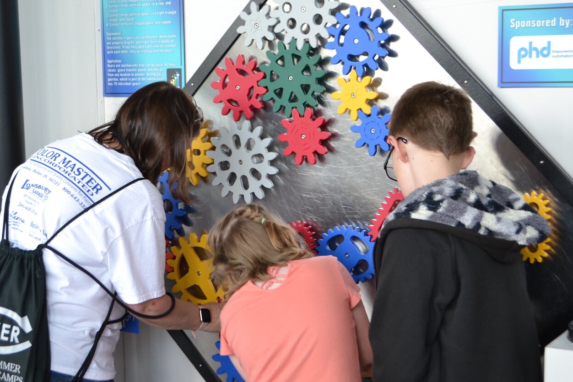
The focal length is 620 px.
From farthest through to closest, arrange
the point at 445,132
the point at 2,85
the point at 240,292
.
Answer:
the point at 2,85 > the point at 240,292 > the point at 445,132

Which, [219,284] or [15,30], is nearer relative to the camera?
[219,284]

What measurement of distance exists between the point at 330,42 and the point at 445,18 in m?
0.29

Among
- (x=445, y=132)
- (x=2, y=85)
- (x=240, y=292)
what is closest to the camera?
(x=445, y=132)

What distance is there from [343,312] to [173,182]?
0.64 metres

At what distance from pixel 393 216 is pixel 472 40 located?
26.5 inches

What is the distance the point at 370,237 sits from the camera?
64.1 inches

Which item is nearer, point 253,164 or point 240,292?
point 240,292

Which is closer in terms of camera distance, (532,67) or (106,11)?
(532,67)

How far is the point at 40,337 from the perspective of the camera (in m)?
1.22

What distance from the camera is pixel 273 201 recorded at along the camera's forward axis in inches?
70.3

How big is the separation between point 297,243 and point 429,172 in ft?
1.39

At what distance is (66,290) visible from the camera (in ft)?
4.14

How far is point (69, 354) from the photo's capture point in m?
1.29

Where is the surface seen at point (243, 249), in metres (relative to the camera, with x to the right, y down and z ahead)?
(-0.09, 0.13, 1.36)

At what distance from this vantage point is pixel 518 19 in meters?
1.50

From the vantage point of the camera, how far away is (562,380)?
110cm

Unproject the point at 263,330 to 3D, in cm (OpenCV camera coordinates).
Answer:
(-5, 29, 126)

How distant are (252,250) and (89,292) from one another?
36 cm

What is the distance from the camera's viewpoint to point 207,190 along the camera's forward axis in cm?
190

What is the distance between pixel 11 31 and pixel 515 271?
59.4 inches

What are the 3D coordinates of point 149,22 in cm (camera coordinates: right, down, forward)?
(-44, -54, 196)

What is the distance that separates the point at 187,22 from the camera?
1.91 meters
